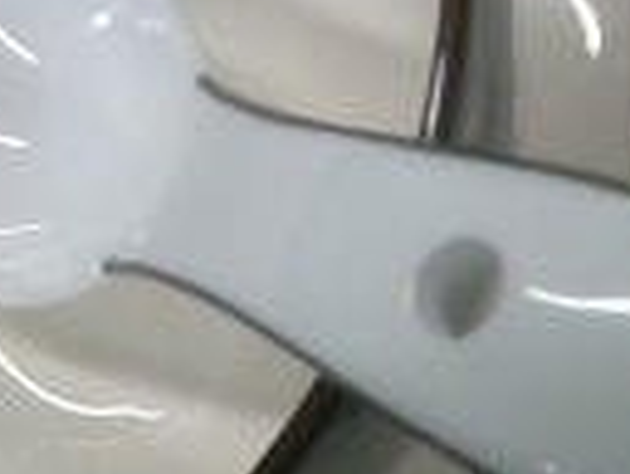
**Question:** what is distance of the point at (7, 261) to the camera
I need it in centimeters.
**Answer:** Around 13.3 centimeters

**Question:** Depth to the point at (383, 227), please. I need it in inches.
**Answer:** Around 2.5 inches

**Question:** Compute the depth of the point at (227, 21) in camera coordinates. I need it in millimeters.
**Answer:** Around 136 millimeters

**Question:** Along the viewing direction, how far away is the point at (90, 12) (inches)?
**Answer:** Around 5.3 inches

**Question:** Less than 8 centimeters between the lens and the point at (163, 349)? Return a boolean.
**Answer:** False

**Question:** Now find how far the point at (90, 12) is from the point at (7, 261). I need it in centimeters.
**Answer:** Around 3.1 centimeters

